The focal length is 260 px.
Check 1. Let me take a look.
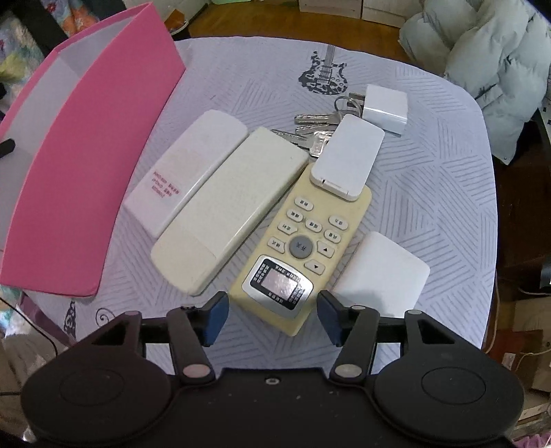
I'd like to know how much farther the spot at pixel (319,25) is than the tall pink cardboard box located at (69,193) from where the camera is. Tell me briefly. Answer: 110.3 centimetres.
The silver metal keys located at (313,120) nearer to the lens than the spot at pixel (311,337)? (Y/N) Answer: N
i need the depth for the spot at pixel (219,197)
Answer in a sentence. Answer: That's 18.5 centimetres.
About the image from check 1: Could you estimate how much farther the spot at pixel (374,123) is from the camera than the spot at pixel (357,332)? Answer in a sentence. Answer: It's 12.2 centimetres farther away.
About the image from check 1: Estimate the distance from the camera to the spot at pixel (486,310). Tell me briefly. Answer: Approximately 15.4 centimetres.
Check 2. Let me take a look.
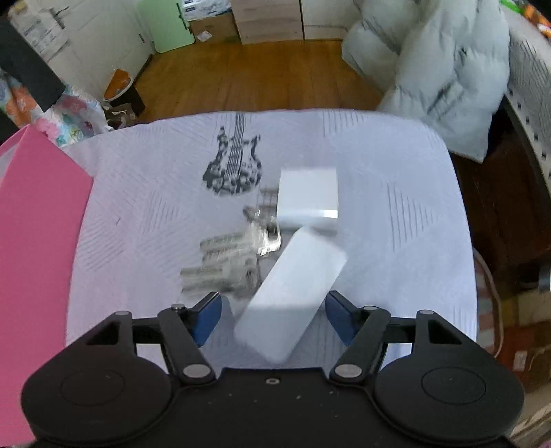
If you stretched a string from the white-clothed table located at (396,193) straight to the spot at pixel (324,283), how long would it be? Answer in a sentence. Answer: I'd say 9.7 centimetres.
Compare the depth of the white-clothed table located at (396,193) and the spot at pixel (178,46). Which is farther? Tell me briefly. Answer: the spot at pixel (178,46)
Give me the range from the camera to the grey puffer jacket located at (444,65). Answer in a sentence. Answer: Its depth is about 35.5 centimetres.
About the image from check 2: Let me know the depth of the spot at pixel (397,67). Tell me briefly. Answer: Close to 43.9 centimetres.
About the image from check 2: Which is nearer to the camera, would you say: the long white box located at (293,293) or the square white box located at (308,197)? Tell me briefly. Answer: The long white box, it seems.
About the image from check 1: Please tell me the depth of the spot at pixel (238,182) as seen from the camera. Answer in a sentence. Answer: It's about 18.7 centimetres away.
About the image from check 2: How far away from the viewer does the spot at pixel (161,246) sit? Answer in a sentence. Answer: It's about 19.1 centimetres away.
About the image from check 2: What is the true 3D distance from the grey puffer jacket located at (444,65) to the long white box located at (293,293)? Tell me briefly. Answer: 57.2 centimetres
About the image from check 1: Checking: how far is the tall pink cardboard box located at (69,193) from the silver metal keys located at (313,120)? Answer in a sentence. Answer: They're about 21.5 centimetres apart.
